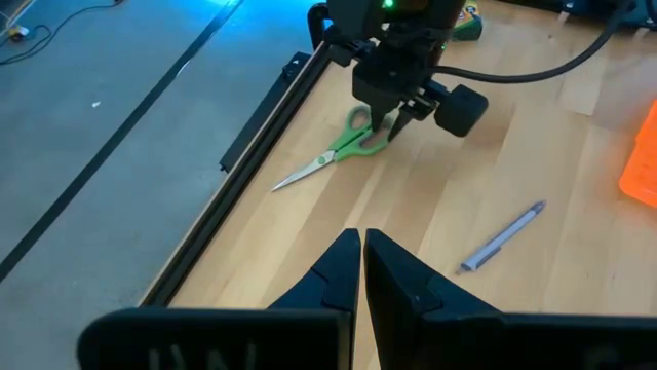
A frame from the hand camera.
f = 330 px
Question: Work out how far the spot at pixel (582,202) is from the camera's viewpoint. Give it in cm.
Answer: Approximately 39.7 centimeters.

Question: Work out how far the spot at pixel (606,56) is from the camera's viewpoint. Give it in cm.
Answer: Approximately 48.9 centimeters.

Question: Work out how far the spot at pixel (511,211) is from the camera's viewpoint. Give it in cm.
Answer: Approximately 40.3 centimeters.

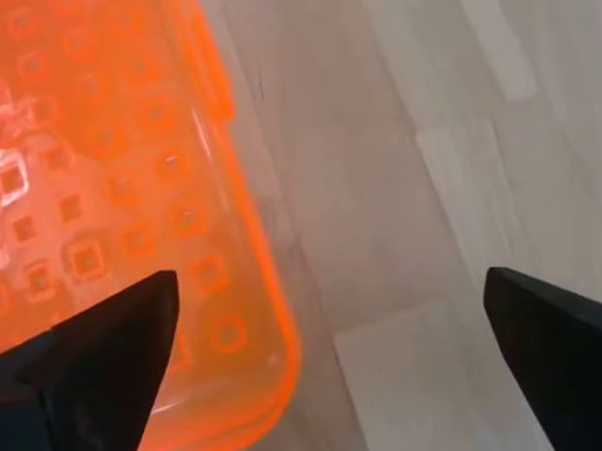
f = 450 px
Question: Work out how far the spot at pixel (314,140) is from the camera's viewpoint. Give it in cm.
Answer: Approximately 15.0 centimeters.

Question: Work out how far the spot at pixel (587,87) is from the camera's viewpoint. Give it in cm.
Answer: Approximately 15.0 centimeters.

Question: Work out how far the spot at pixel (581,168) is from the camera's viewpoint. Give it in cm.
Answer: Approximately 14.5 centimeters.

